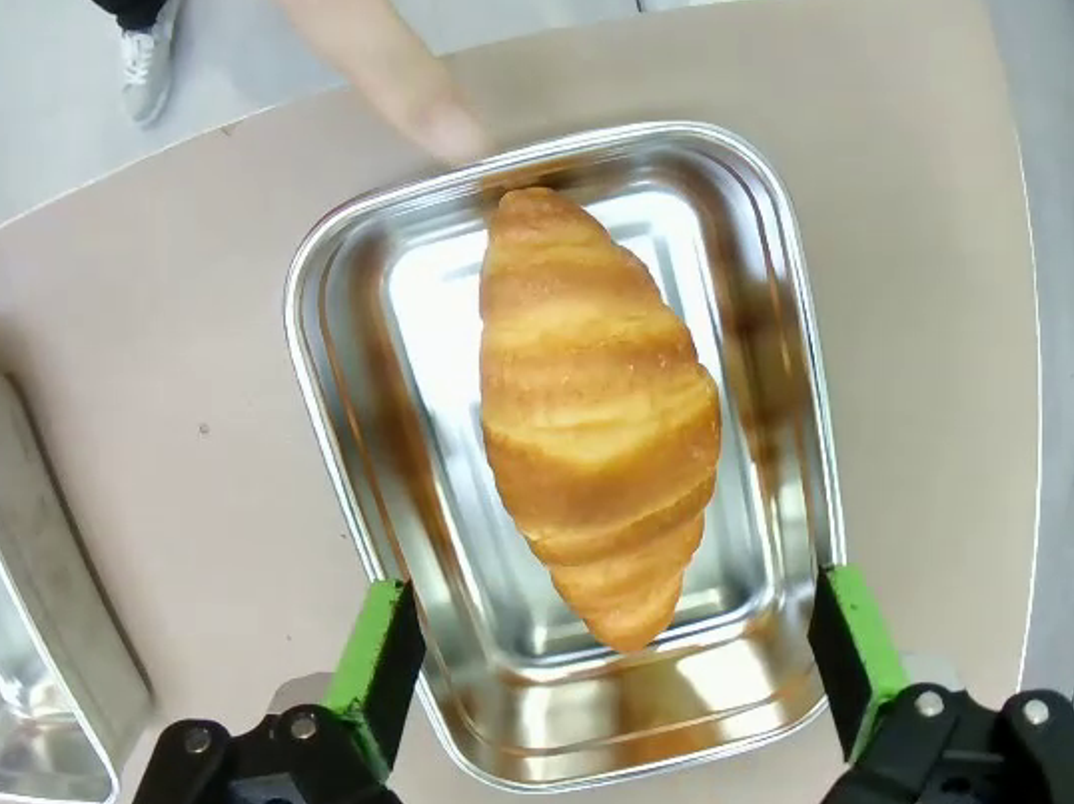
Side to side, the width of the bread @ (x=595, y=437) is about 0.063 m.
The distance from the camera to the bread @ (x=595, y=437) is 0.181 m.
